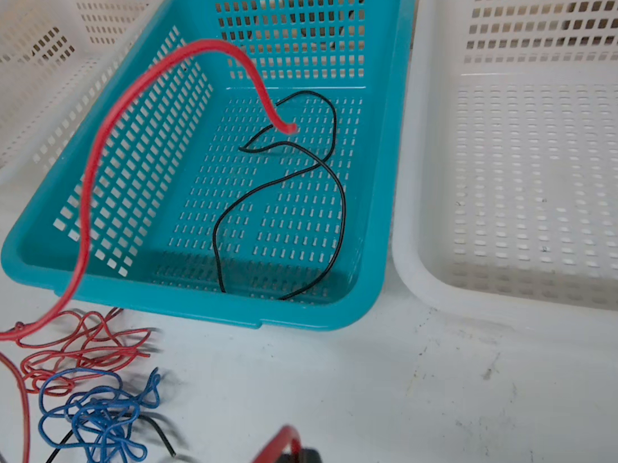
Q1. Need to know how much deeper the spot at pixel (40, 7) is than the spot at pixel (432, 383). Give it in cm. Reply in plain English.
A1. Along the optical axis, the spot at pixel (40, 7) is offset behind the spot at pixel (432, 383) by 24.1 centimeters.

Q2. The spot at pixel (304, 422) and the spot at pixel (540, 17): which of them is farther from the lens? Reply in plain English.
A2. Seen from the camera, of the spot at pixel (304, 422) and the spot at pixel (540, 17) the further one is the spot at pixel (540, 17).

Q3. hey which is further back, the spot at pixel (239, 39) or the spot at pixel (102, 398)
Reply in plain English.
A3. Of the spot at pixel (239, 39) and the spot at pixel (102, 398), the more remote from the camera is the spot at pixel (239, 39).

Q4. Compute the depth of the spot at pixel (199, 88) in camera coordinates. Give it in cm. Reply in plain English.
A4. In camera coordinates, the spot at pixel (199, 88) has a depth of 45.5 centimeters.

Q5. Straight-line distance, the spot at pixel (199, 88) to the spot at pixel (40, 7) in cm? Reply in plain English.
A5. The segment joining the spot at pixel (199, 88) and the spot at pixel (40, 7) has a length of 27.4 centimeters.

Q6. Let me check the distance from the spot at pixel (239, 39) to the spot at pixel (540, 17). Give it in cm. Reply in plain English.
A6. The distance of the spot at pixel (239, 39) from the spot at pixel (540, 17) is about 31.6 centimeters.

